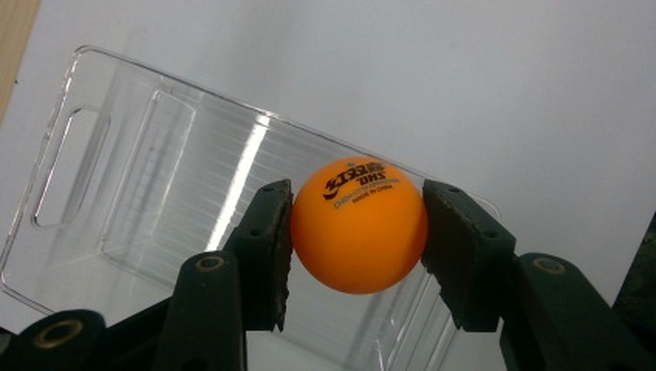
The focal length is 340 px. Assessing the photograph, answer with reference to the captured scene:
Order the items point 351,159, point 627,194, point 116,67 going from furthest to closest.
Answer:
1. point 116,67
2. point 627,194
3. point 351,159

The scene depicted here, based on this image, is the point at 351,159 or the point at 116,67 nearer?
the point at 351,159

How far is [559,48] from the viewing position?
24.0cm

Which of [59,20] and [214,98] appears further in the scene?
[59,20]

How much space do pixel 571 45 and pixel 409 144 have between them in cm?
13.4

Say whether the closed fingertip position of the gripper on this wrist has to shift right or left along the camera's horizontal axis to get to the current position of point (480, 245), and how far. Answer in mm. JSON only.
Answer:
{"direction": "right", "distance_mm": 21}

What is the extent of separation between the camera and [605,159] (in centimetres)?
24.0

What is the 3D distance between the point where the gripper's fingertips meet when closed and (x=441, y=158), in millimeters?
162

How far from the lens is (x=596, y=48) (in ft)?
0.778

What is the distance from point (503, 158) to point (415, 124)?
0.069m

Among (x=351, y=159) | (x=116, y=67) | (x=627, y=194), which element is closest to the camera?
(x=351, y=159)

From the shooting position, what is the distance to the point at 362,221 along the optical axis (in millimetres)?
76

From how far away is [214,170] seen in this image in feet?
0.892

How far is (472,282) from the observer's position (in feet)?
0.224

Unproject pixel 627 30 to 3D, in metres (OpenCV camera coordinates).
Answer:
(0.210, -0.109, 0.234)

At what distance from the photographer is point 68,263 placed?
0.967ft

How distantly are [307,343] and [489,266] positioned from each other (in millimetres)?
237

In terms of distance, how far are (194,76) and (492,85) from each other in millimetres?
235

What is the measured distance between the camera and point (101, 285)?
0.291 meters

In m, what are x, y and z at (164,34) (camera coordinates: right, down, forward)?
(-0.137, -0.126, 0.279)

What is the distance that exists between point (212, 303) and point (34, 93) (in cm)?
36.0

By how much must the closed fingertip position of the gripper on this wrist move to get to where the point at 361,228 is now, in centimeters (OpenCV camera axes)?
(-0.2, 0.2, -3.7)

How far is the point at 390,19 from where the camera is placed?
10.01 inches

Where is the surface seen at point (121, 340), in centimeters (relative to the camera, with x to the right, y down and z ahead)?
(-3.6, 2.7, 5.9)

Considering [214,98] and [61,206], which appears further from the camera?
[61,206]

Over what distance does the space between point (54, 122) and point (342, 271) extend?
33.7cm

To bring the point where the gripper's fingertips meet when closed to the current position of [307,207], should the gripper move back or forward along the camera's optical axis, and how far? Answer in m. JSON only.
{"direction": "back", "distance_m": 0.031}
